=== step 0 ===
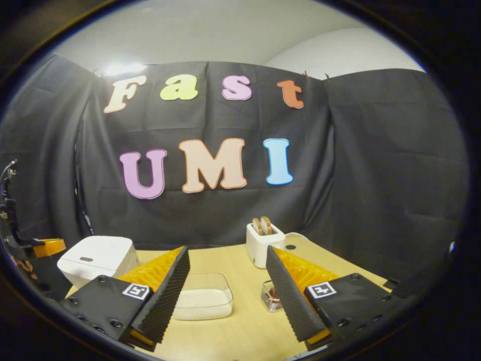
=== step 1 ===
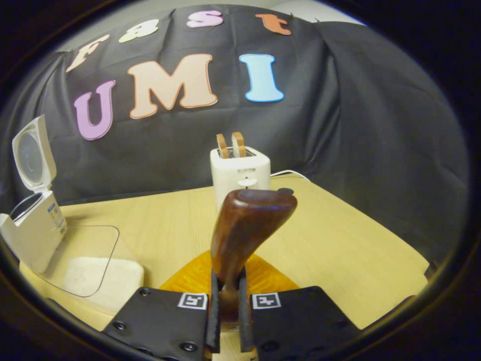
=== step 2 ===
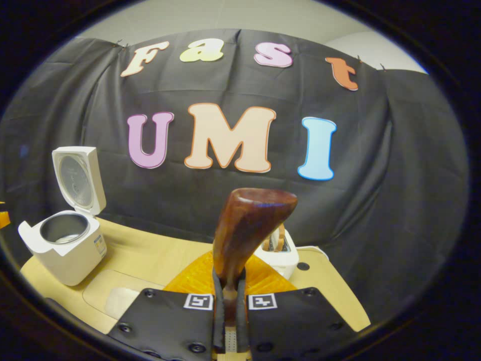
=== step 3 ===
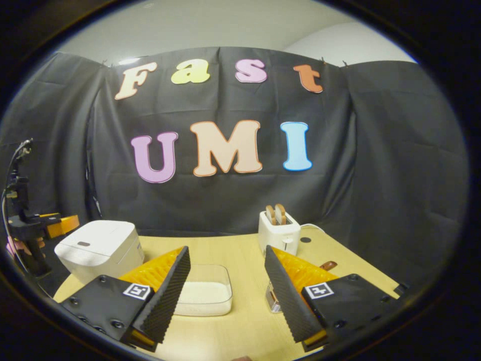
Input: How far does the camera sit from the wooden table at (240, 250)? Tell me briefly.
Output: It's 24.2 inches away.
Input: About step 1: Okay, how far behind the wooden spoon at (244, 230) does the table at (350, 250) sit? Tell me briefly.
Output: Looks like 6.5 inches.
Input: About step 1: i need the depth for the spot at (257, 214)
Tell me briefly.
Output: 2.5 inches from the camera.
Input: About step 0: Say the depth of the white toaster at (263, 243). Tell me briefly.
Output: Roughly 21.8 inches from the viewpoint.
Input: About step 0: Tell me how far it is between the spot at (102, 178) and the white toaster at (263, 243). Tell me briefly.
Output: It comes to 36.2 inches.
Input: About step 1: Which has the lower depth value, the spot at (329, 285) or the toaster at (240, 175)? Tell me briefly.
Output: It's the spot at (329, 285).
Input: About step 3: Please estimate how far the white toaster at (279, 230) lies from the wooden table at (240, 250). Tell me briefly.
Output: It's about 8.7 inches.
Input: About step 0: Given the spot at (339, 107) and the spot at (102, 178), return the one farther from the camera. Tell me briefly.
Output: The farther one is the spot at (339, 107).
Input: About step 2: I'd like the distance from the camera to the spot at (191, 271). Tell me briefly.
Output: Roughly 3.5 inches from the viewpoint.
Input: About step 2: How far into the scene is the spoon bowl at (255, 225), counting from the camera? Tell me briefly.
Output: Its depth is about 2.6 inches.
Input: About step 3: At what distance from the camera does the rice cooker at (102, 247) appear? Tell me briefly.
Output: Roughly 10.6 inches from the viewpoint.
